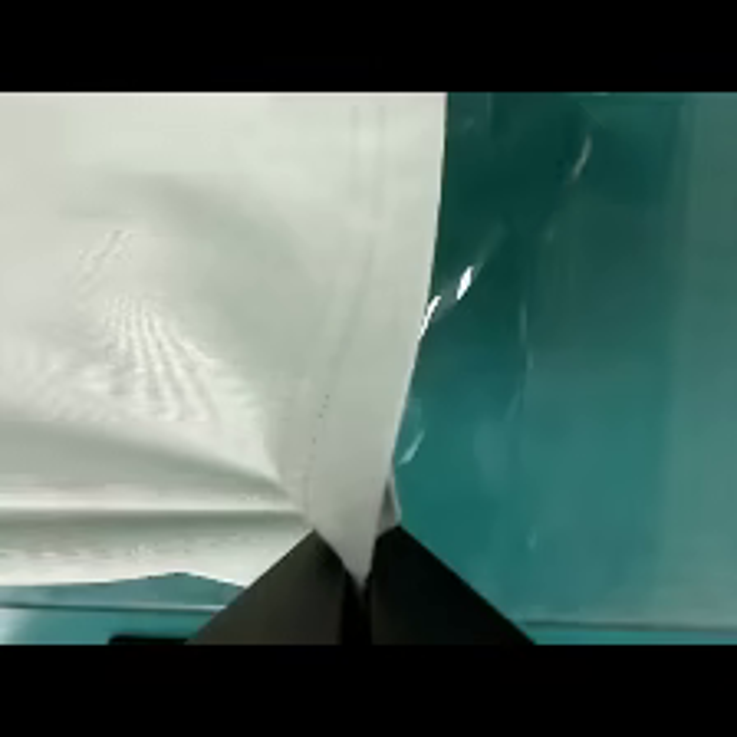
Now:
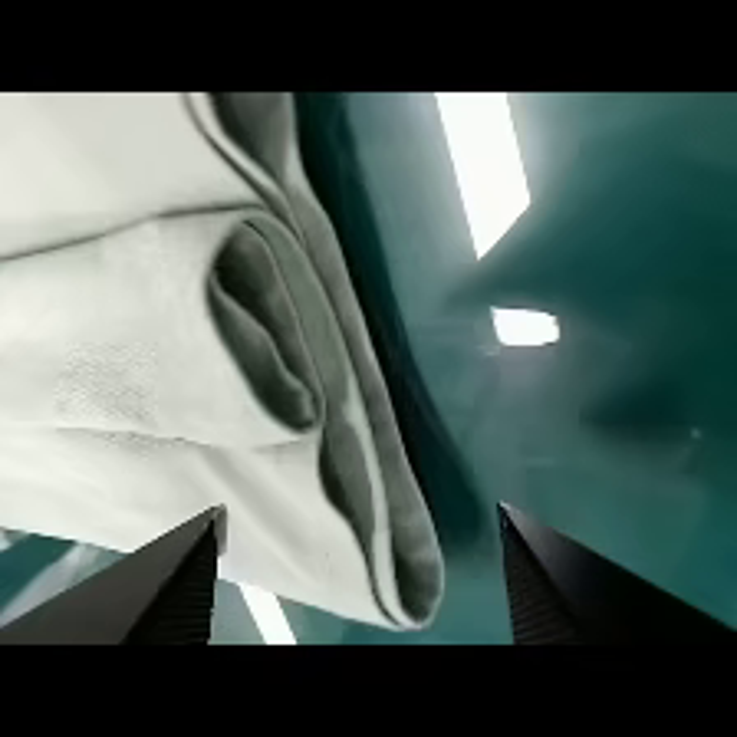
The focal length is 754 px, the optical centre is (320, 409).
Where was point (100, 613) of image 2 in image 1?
on the gripper
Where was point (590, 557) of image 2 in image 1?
on the gripper
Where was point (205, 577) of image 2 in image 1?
on the gripper
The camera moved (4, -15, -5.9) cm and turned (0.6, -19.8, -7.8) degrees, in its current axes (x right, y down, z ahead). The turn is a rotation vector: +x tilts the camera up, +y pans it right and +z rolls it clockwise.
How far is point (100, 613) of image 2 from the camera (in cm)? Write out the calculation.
In image 1: it moves with the camera, so can't triangulate
Depth by eye ≈ 11.4 cm
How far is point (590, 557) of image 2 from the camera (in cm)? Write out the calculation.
In image 1: it moves with the camera, so can't triangulate
Depth by eye ≈ 13.3 cm
